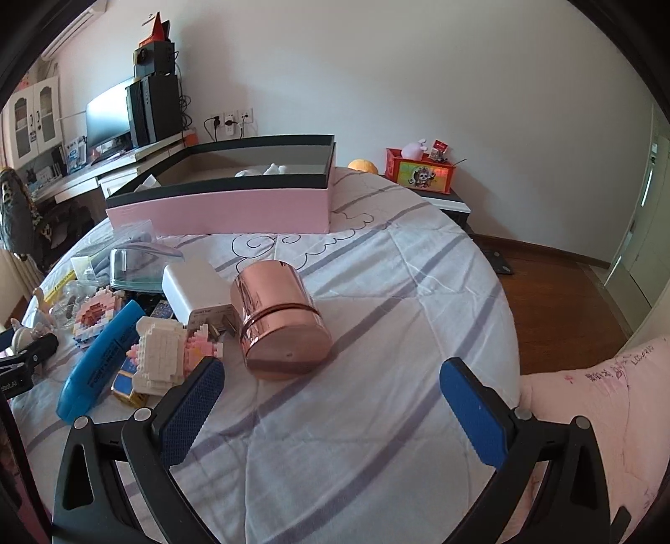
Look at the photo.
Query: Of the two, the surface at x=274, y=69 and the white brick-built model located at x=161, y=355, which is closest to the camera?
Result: The white brick-built model located at x=161, y=355
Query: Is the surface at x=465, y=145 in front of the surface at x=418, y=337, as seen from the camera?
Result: No
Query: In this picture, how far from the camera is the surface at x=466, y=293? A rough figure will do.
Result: 7 in
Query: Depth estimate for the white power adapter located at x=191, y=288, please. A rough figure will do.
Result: 6 in
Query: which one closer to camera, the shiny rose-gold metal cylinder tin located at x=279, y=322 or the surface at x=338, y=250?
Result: The shiny rose-gold metal cylinder tin located at x=279, y=322
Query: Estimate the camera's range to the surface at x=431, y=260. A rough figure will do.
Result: 8 in
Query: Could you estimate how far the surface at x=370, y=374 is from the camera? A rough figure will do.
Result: 5 in
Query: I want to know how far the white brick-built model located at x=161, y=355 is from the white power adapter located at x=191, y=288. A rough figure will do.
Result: 2 in
